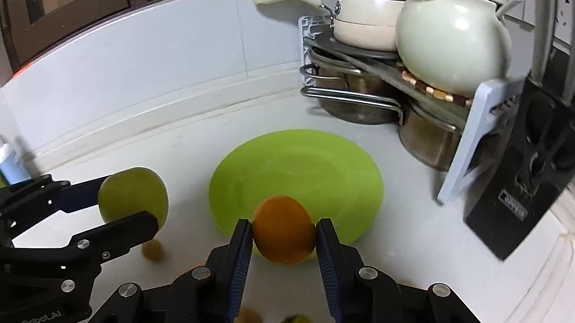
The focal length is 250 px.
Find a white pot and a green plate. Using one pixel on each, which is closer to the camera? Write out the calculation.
White pot: at (453, 38), depth ≈ 18.9 cm
Green plate: at (324, 171), depth ≈ 34.4 cm
Comparison: 18.9 < 34.4
Closer to the camera: white pot
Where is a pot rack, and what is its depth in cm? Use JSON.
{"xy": [496, 97], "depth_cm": 17.6}
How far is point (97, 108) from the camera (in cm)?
42.2
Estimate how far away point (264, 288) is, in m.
0.23
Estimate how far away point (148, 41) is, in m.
0.40
